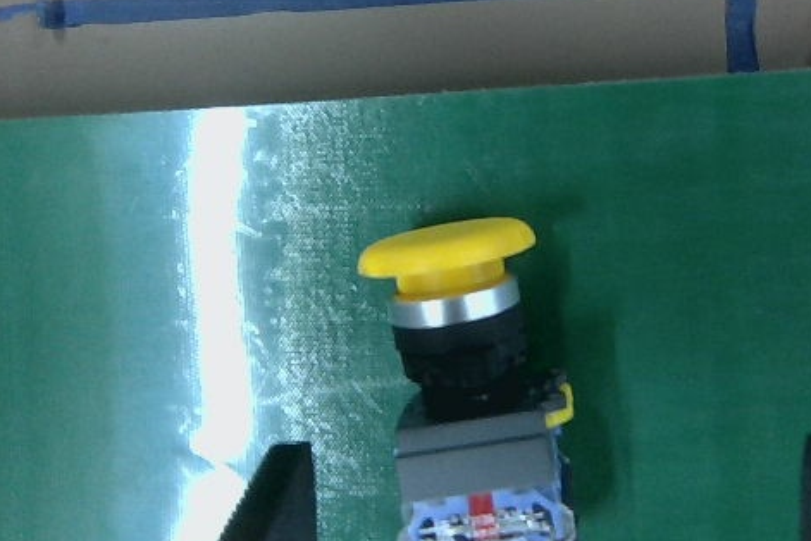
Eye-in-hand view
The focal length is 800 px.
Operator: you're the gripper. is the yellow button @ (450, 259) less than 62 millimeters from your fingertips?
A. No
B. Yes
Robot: B
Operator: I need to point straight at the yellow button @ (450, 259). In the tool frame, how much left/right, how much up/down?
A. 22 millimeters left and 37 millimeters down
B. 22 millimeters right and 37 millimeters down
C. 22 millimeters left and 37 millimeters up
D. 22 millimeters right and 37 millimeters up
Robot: C
